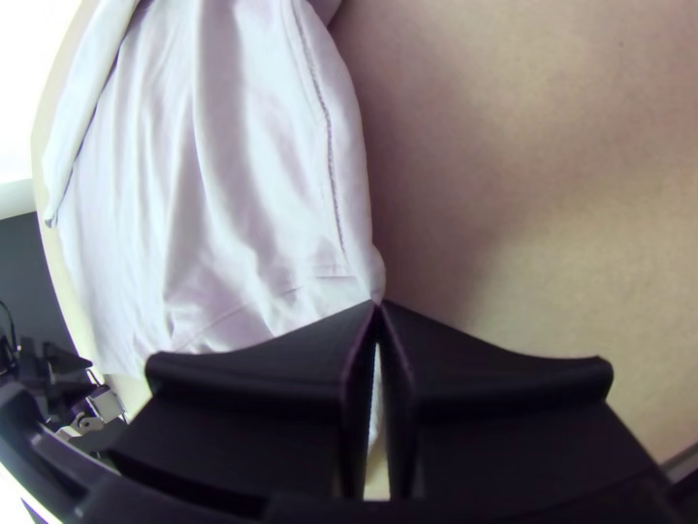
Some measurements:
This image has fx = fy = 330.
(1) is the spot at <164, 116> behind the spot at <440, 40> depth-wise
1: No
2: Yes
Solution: 2
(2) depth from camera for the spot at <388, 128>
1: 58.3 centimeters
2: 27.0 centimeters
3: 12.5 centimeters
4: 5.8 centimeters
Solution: 3
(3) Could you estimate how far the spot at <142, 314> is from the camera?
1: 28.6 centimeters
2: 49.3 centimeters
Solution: 1
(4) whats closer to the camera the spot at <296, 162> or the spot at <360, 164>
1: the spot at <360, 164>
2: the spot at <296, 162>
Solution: 1
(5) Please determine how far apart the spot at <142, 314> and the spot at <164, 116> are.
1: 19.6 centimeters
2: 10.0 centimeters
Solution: 1
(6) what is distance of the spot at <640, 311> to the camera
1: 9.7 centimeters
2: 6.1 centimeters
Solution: 1
